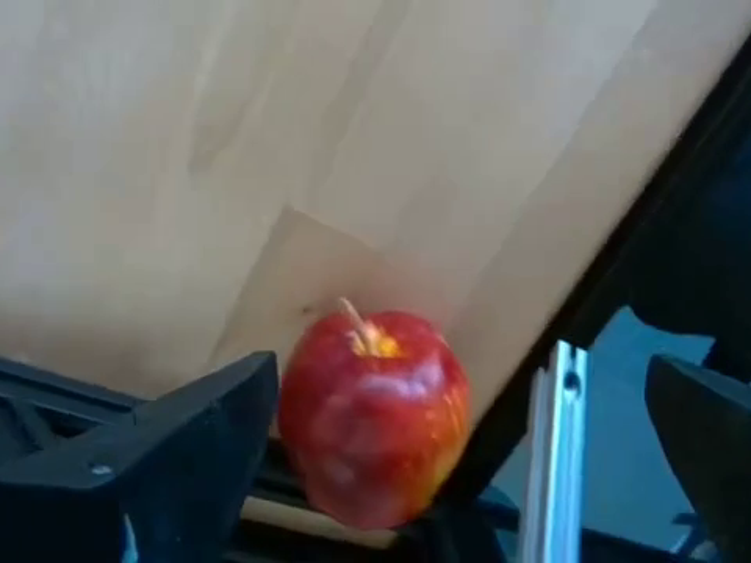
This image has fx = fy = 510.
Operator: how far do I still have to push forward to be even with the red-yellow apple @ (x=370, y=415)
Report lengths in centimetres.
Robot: 6.1 cm
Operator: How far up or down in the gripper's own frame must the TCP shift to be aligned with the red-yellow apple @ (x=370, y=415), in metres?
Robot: 0.052 m down
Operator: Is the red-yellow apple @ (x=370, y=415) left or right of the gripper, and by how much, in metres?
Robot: 0.021 m to the left
